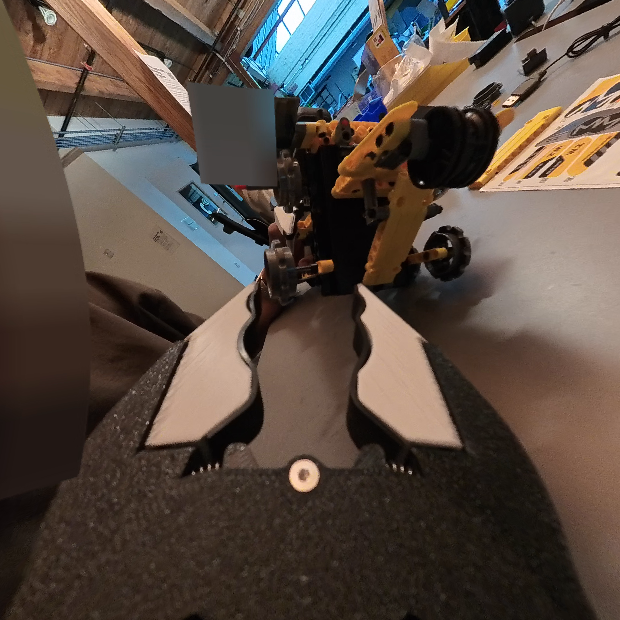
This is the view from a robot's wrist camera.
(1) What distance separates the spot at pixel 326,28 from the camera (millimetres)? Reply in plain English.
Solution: Maybe 4968 millimetres.
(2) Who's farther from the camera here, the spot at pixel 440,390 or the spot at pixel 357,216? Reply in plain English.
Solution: The spot at pixel 357,216 is further away.
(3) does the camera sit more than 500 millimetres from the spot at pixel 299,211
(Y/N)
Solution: N
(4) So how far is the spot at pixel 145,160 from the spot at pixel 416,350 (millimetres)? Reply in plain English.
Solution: I'd say 5464 millimetres.
